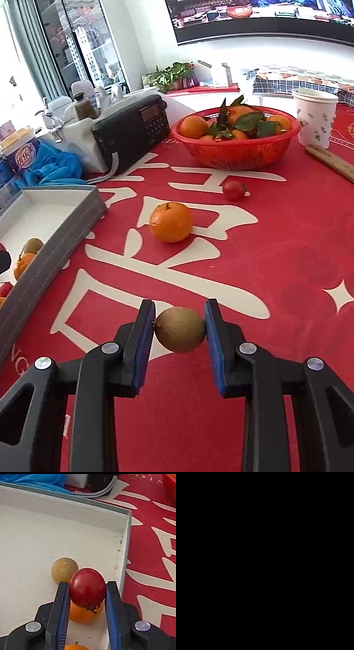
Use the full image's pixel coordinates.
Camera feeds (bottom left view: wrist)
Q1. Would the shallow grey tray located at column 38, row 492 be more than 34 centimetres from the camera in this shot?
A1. no

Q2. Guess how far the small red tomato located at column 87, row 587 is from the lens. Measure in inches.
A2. approx. 4.4 inches

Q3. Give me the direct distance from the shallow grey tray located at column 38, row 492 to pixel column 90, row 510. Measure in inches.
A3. approx. 2.7 inches

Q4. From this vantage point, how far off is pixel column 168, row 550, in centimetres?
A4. approx. 23.7 centimetres

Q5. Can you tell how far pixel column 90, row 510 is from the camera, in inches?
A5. approx. 9.2 inches

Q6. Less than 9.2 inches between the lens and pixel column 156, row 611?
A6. yes

